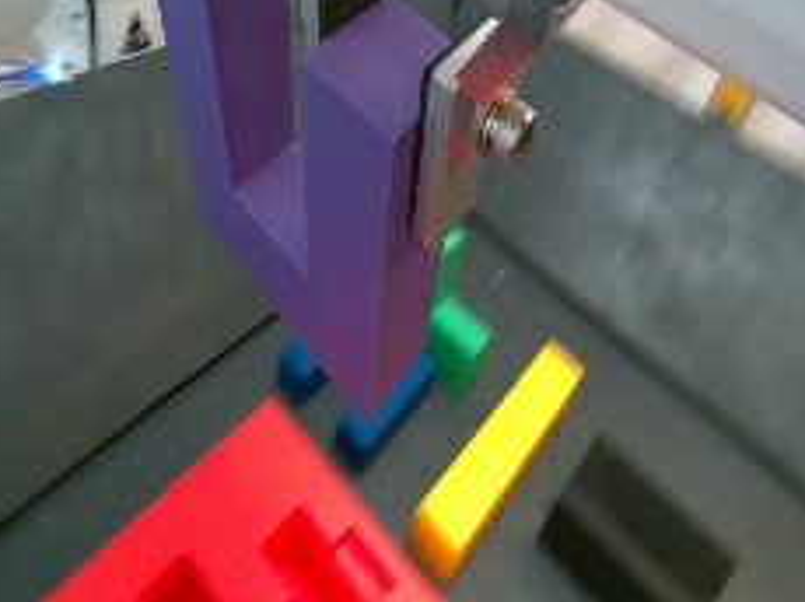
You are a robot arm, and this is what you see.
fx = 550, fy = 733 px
(1) Next: overall length of the yellow bar at pixel (463, 505). Give it in inches. Just the number.
Solution: 8.1
